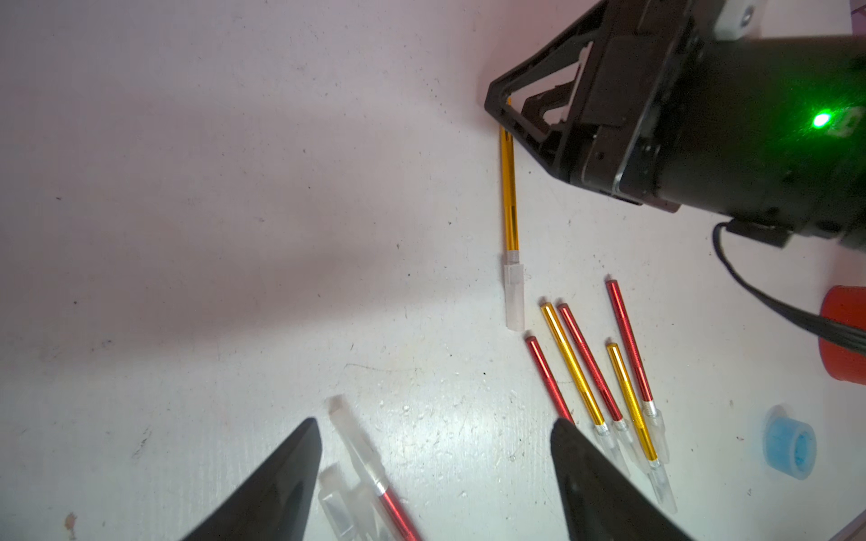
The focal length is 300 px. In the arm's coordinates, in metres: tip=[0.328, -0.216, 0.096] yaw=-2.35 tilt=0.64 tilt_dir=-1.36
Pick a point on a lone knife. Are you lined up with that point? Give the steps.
Lone knife: pixel (508, 188)
Where the gripper would land if it went straight down: (379, 369)
Error right in the picture ≈ 0.085 m
Error up in the picture ≈ 0.105 m
Picture right, in the arm's axes = (cos(yaw), sin(yaw)) = (cos(-2.35), sin(-2.35)) = (-0.703, -0.711)
Picture up, in the arm's axes = (-sin(yaw), cos(yaw)) = (0.711, -0.703)
Move = error right × picture right + error up × picture up = 0.085 × (-0.703, -0.711) + 0.105 × (0.711, -0.703) = (0.015, -0.134) m
Goal = tip + move = (0.328, -0.216) + (0.015, -0.134) = (0.343, -0.350) m
Length of the move = √(0.015² + (-0.134)²) = 0.135 m
Lined up (within 0.02 m)? 0.135 ≥ 0.02, so no
